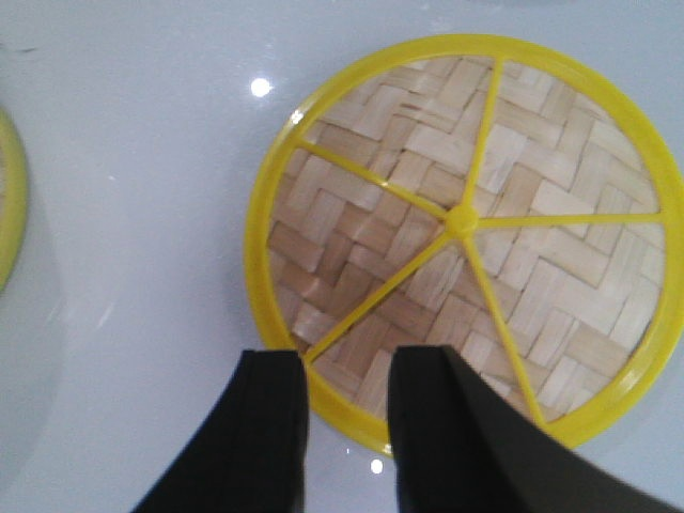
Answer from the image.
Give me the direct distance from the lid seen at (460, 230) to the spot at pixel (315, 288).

About 74 millimetres

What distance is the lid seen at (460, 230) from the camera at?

About 241 millimetres

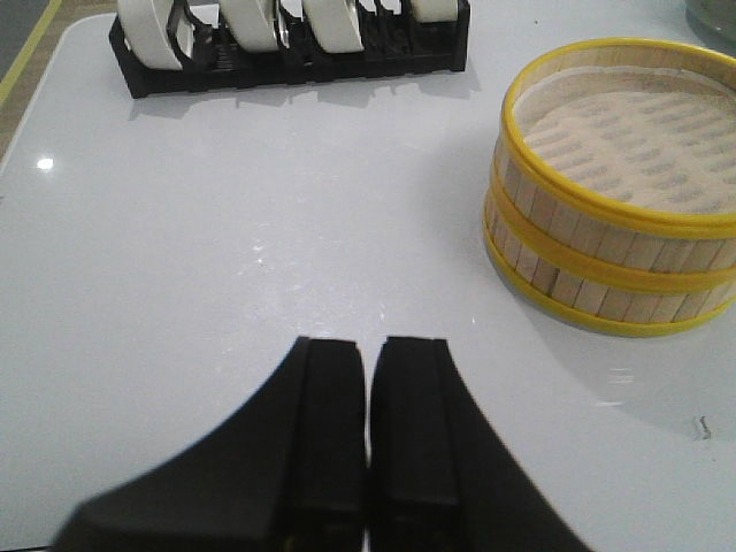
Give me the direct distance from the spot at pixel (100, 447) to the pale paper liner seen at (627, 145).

About 451 millimetres

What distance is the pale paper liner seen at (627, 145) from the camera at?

About 446 millimetres

